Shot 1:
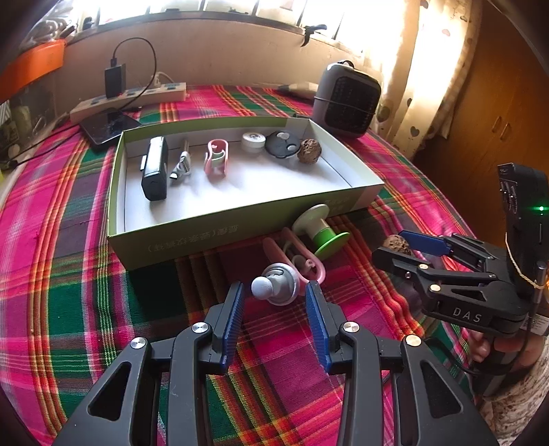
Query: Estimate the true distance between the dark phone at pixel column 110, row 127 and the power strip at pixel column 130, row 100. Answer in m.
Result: 0.116 m
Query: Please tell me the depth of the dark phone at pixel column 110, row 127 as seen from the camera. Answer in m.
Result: 0.207 m
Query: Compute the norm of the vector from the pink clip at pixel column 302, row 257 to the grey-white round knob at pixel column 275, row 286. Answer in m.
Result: 0.035 m
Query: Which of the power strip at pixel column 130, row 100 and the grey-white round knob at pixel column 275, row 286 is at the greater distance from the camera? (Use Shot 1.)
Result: the power strip
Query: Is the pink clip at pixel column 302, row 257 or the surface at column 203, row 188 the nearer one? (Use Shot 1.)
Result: the pink clip at pixel column 302, row 257
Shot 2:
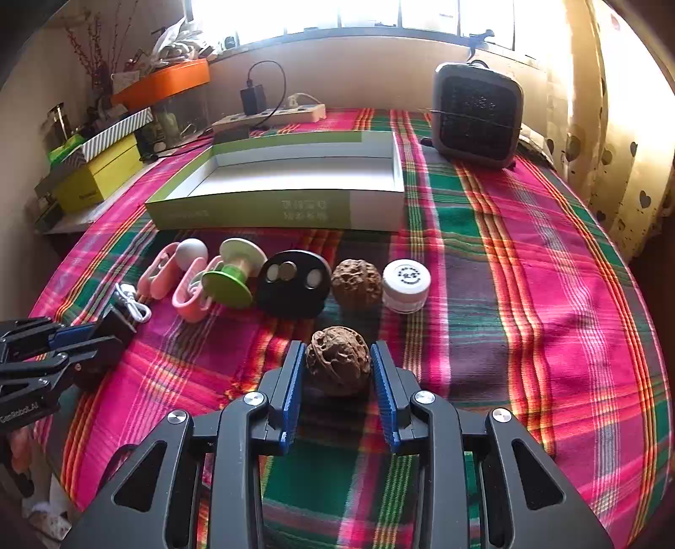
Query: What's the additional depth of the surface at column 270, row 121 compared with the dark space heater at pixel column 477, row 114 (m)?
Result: 0.216 m
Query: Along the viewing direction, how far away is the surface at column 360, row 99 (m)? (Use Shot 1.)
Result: 0.288 m
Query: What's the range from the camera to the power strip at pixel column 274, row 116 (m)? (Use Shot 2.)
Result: 0.434 m
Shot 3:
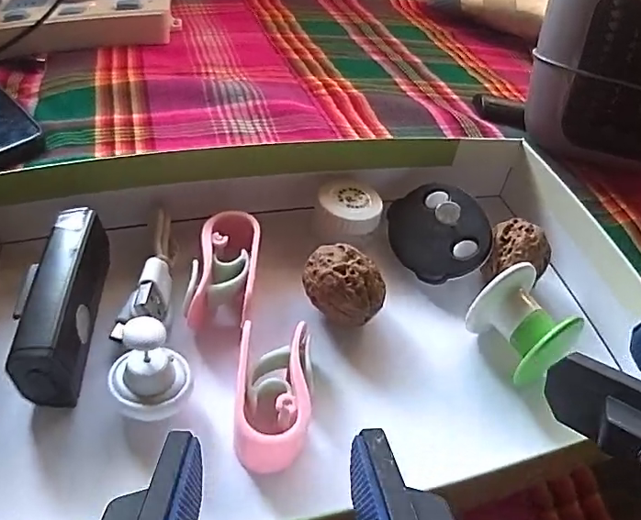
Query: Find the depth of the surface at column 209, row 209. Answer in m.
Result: 0.230 m
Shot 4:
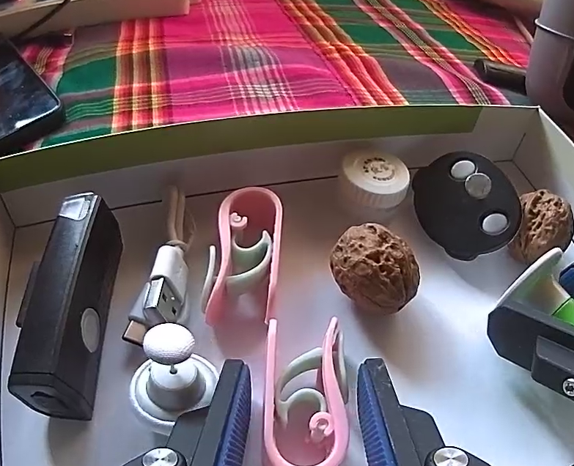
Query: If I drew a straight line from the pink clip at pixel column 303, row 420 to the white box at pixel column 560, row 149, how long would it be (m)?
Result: 0.166 m
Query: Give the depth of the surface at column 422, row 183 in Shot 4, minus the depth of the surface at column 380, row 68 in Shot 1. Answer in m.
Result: -0.234 m
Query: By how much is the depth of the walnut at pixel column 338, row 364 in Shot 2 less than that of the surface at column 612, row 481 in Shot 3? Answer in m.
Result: 0.070 m
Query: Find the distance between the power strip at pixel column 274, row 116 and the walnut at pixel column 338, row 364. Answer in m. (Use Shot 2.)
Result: 0.510 m
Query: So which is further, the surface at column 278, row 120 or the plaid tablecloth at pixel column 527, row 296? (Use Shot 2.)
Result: the surface at column 278, row 120
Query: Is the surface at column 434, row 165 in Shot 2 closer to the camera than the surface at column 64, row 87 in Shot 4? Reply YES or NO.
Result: NO
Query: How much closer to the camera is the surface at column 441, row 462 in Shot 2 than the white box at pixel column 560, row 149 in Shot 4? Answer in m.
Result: 0.129 m
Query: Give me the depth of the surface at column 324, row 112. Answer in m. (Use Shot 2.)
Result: 0.456 m
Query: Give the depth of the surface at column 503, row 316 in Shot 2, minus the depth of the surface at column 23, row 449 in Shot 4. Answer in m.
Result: 0.031 m
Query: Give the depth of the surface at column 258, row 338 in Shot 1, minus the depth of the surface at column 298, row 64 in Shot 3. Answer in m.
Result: -0.255 m
